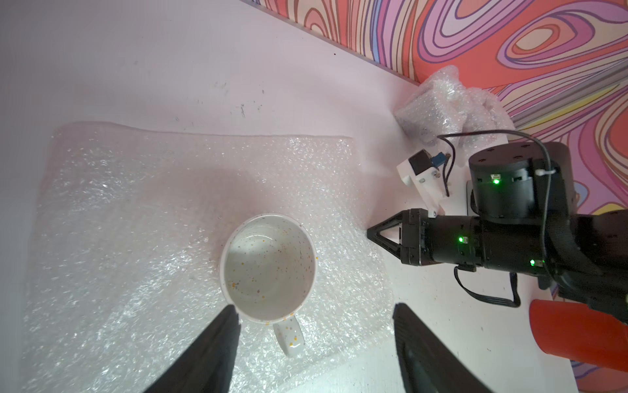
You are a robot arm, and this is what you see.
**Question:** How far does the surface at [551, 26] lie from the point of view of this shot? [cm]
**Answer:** 45.9

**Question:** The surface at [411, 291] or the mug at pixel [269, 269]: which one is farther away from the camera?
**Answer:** surface at [411, 291]

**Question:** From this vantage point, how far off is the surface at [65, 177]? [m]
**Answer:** 0.221

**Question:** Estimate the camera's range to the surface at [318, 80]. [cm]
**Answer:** 40.8

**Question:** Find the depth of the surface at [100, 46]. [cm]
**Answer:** 26.7

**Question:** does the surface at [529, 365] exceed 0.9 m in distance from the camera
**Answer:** No

